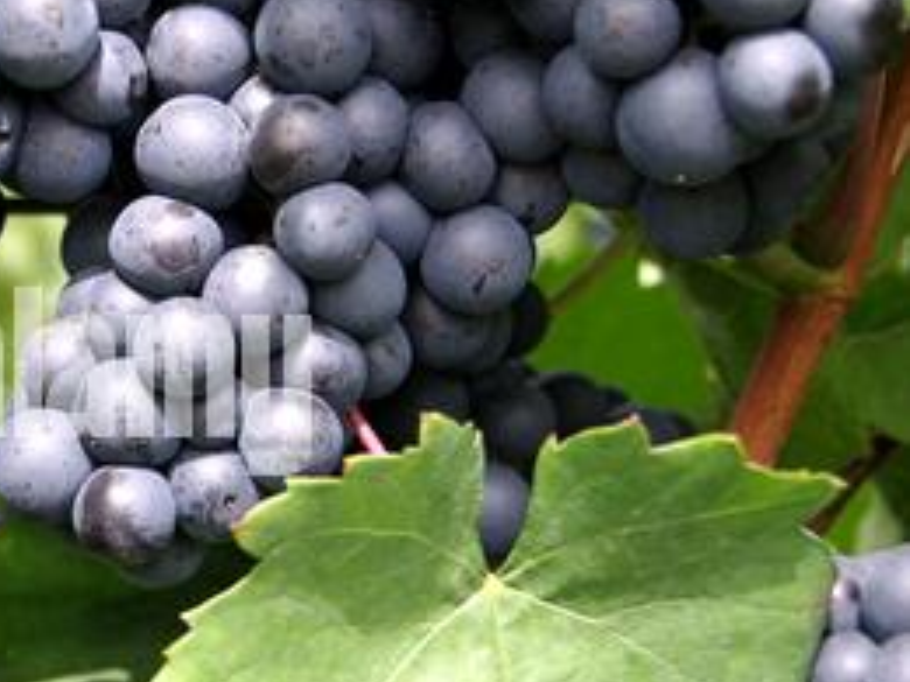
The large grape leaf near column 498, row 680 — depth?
18.2 inches
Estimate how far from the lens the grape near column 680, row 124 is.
17.2 inches
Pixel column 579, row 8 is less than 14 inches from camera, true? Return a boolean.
false
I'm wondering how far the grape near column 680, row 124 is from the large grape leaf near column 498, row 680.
3.1 inches
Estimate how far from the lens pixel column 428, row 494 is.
17.9 inches
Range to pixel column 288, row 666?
18.0 inches
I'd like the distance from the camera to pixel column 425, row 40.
18.1 inches
